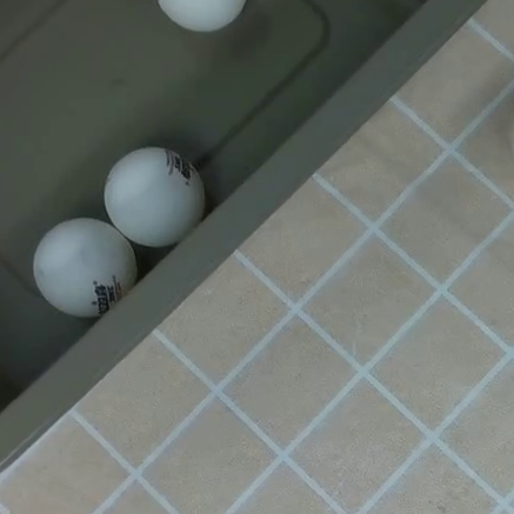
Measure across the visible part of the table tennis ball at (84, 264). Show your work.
Physical span: about 4.0 cm
Endpoints: (48, 301), (118, 231)
Span in pixels = sqrt((118 - 48)^2 + (301 - 231)^2) = 99 px
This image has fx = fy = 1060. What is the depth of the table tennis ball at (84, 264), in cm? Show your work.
Distance = focal length * physical span / span in pixels = 1060 * 4.0 / 99 = 42.8 cm
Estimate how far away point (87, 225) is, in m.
0.43
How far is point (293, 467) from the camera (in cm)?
43.7
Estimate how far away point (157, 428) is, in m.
0.44
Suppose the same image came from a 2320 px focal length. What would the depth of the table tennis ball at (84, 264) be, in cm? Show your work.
Distance = focal length * physical span / span in pixels = 2320 * 4.0 / 99 = 93.7 cm
